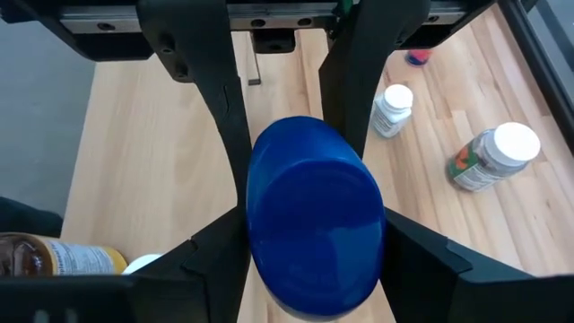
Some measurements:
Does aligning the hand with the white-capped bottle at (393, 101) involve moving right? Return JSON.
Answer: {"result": true}
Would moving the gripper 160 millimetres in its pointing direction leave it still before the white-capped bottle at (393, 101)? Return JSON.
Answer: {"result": true}
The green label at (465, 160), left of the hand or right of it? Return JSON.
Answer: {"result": "right"}
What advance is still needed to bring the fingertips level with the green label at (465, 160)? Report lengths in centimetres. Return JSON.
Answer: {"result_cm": 27.0}
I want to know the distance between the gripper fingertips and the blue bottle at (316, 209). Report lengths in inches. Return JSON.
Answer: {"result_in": 1.2}
